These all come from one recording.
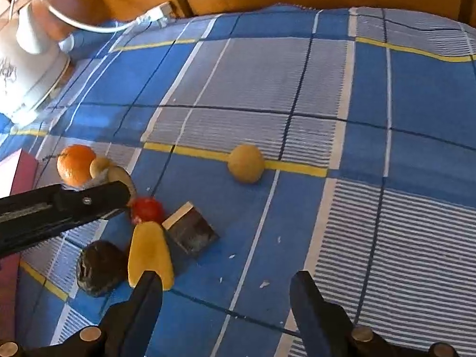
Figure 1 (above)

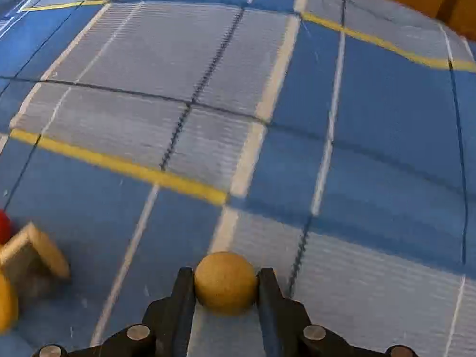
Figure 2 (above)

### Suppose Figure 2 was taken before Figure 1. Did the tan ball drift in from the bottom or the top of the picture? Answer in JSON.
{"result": "the bottom"}

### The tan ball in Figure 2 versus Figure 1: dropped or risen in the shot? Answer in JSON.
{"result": "dropped"}

